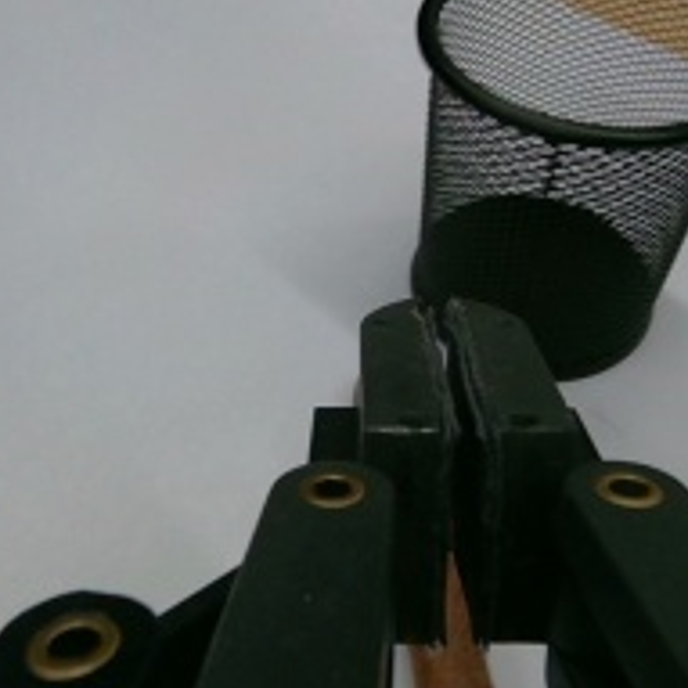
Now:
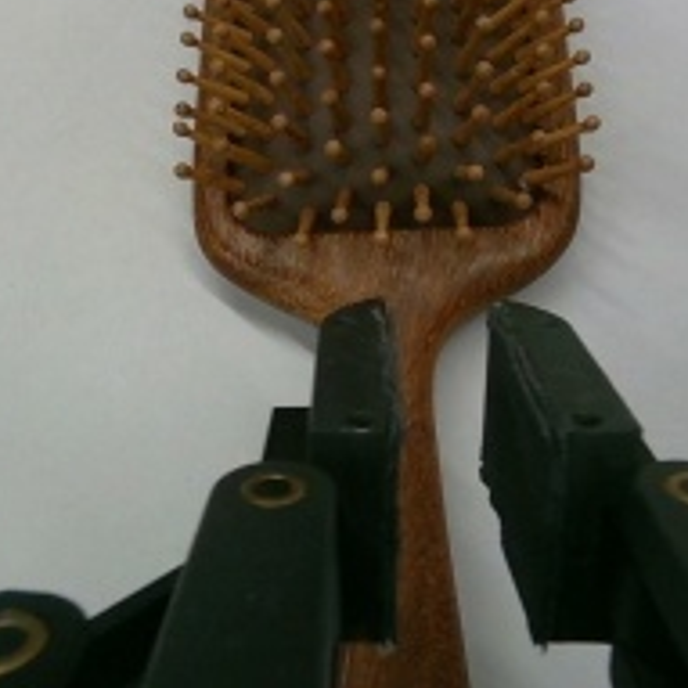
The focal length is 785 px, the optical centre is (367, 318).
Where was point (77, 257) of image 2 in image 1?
out of view
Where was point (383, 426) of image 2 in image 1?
on the gripper
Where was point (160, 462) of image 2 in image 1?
out of view
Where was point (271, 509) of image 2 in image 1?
on the gripper
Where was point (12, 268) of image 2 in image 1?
out of view
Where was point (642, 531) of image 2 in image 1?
on the gripper
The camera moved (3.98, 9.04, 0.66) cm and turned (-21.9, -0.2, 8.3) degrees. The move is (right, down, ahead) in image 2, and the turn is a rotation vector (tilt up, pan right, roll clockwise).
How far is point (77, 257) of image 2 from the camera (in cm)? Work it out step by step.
Same point in image 1: out of view, so can't triangulate
Estimated depth ≈ 18.1 cm
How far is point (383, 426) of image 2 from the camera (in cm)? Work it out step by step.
Same point in image 1: it moves with the camera, so can't triangulate
Estimated depth ≈ 7.7 cm
